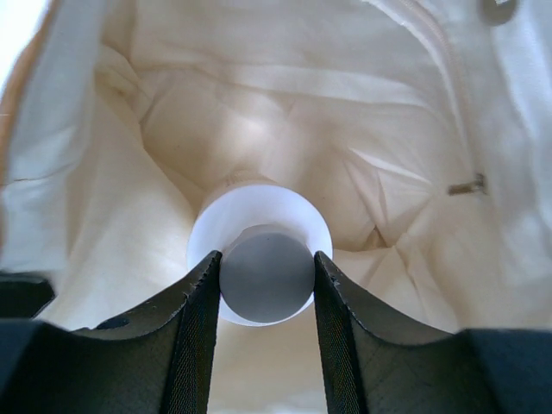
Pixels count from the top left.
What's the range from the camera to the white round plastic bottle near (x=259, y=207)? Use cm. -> 14.7 centimeters
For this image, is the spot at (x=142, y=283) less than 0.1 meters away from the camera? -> nope
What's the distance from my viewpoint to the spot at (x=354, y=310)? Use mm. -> 85 millimeters
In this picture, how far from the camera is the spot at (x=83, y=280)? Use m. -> 0.191 meters
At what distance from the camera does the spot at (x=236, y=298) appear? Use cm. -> 12.7 centimeters
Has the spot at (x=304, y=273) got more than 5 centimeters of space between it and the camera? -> yep
